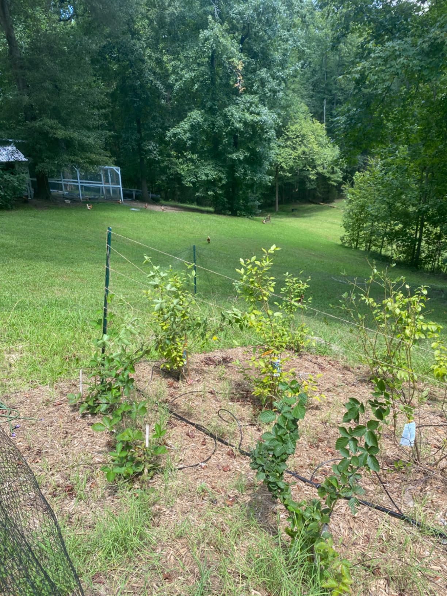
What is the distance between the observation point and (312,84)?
132ft

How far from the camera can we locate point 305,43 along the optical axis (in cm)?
2675

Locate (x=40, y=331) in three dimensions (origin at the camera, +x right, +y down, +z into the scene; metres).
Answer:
(-1.87, 0.34, 4.23)

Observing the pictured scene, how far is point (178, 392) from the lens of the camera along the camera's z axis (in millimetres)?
3197

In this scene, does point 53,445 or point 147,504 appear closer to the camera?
point 147,504

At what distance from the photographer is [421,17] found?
26.5 feet

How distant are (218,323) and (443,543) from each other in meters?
2.53

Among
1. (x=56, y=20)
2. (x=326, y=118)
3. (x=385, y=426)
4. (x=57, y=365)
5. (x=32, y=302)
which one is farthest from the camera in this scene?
(x=326, y=118)

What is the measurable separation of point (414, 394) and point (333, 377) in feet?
2.20

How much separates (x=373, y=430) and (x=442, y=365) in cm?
140

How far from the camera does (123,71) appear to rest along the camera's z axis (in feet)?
72.7

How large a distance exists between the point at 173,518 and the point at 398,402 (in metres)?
1.96

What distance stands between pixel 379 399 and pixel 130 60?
76.6 ft

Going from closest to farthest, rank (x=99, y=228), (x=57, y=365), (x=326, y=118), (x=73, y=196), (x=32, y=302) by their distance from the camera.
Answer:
1. (x=57, y=365)
2. (x=32, y=302)
3. (x=99, y=228)
4. (x=73, y=196)
5. (x=326, y=118)

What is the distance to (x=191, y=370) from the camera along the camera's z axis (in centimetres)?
362

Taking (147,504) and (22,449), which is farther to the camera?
(22,449)

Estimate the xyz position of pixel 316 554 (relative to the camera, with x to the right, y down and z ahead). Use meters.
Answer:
(0.35, 0.98, 1.57)

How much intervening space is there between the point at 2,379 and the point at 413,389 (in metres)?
3.04

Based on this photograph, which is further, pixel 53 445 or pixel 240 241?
pixel 240 241

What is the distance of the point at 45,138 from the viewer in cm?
1505

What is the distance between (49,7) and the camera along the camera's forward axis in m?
15.2

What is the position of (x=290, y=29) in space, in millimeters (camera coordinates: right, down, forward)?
(3740, -14989, 23062)

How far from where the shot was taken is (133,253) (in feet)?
32.6
